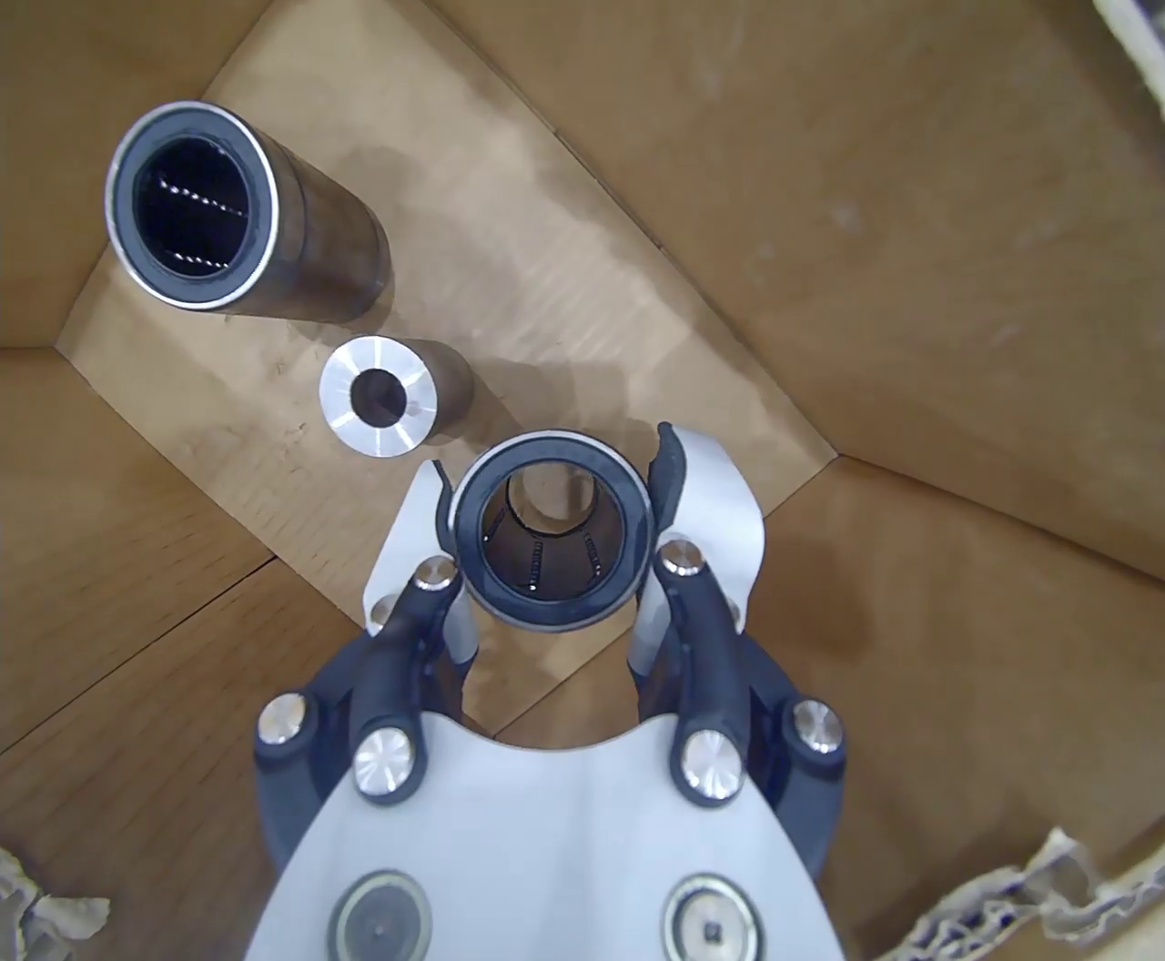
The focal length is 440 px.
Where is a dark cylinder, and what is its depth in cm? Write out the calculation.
Pixel: (216, 218)
Edge pixels: (191, 310), (293, 153)
Size in pixels = √((293 - 191)² + (310 - 153)²) = 187 px
Physical size ≈ 4.9 cm
Depth = focal length × physical size / size in pixels = 440 × 4.9 / 187 = 11.5 cm
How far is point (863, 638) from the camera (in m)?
0.113
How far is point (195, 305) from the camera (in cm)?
10.9
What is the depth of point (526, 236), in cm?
16.6
